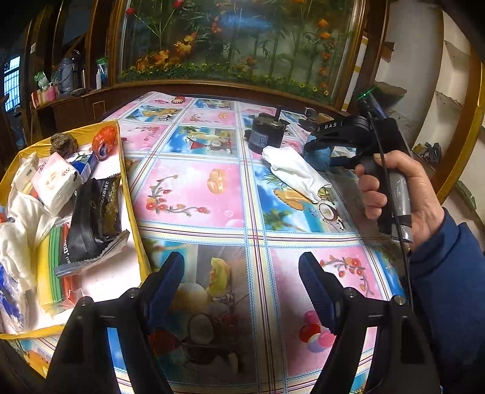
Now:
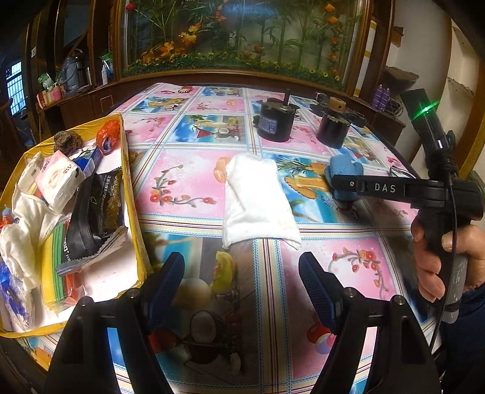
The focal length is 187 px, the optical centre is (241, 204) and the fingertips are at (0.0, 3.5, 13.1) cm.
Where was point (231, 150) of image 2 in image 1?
[223, 162]
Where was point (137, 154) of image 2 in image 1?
[132, 162]
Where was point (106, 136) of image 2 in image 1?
[103, 142]
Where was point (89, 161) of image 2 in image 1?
[85, 165]
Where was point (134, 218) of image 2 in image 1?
[134, 223]
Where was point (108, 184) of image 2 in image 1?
[106, 189]
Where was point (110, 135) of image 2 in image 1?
[107, 141]
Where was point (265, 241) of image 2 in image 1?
[257, 249]
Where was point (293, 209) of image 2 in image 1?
[282, 220]
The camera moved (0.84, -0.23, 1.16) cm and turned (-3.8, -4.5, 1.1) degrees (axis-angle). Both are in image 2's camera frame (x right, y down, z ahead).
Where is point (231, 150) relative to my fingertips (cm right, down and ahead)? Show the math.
In image 1: (223, 162)
Lens distortion: small
With the camera's turn undone = (223, 162) rotated by (3.8, 4.5, -1.1) degrees = (237, 149)
Parallax in x = 237 - 231 = 6 px, too small to triangulate
Depth ~ 27.0 cm
Right of the camera ~ -1.6 cm
Down from the camera ~ -8.0 cm
Offset = (right, down, depth) - fingertips = (-1.6, -8.0, 27.0) - (0.0, 3.5, 13.1) = (-1.6, -11.5, 13.9) cm
Would the fingertips close on that exact spot? no
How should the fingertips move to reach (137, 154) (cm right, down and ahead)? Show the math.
In image 1: (132, 162)
Lens distortion: too large to triangulate
Depth ~ 24.6 cm
Right of the camera ~ -15.9 cm
Down from the camera ~ -7.6 cm
Offset = (right, down, depth) - fingertips = (-15.9, -7.6, 24.6) - (0.0, 3.5, 13.1) = (-15.9, -11.1, 11.5) cm
Would the fingertips close on that exact spot? no
